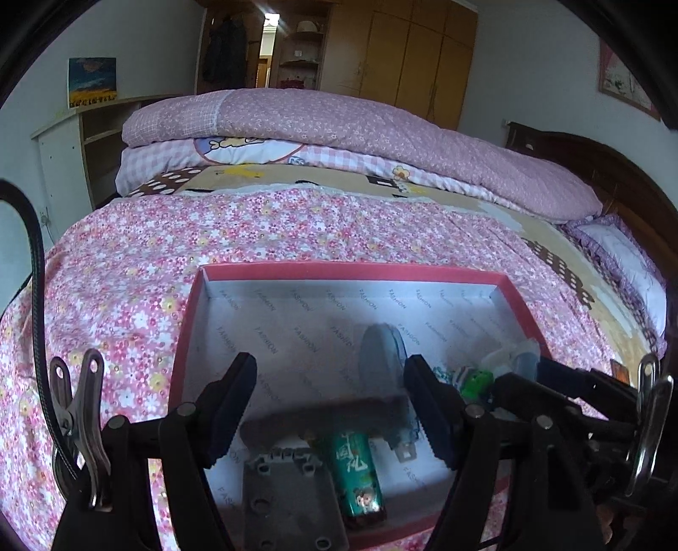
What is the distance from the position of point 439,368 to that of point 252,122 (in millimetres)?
604

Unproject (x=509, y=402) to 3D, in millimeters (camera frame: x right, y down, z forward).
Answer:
(93, 58, 100)

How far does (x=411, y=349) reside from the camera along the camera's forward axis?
18.4 cm

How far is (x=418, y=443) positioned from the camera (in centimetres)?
13.7

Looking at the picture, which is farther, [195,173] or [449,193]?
[449,193]

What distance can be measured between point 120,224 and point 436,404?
0.386 metres

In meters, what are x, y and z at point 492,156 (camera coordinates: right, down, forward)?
(0.549, -0.445, 0.657)

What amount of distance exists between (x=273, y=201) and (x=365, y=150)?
38.1 cm

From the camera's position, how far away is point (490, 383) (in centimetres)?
14.3

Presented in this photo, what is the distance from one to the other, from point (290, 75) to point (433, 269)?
3.075 metres

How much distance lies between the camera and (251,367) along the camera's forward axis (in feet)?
0.361

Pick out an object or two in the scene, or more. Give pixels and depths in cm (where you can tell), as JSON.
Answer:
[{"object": "bed", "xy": [127, 276], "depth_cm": 20.7}, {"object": "small green toy", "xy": [479, 379], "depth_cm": 14.9}, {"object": "red box", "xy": [352, 269], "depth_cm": 19.4}, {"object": "clear blue tape dispenser", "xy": [384, 360]}, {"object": "folded pink quilt", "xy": [339, 127], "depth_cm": 53.5}, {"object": "green tube", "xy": [358, 479], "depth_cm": 10.6}]

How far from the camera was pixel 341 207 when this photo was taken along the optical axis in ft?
1.096

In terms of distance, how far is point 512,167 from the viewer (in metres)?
0.676

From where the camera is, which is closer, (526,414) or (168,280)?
(526,414)

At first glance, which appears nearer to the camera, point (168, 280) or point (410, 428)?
point (410, 428)

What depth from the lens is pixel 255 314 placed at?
0.181 m

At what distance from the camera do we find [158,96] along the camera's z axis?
1.011 m
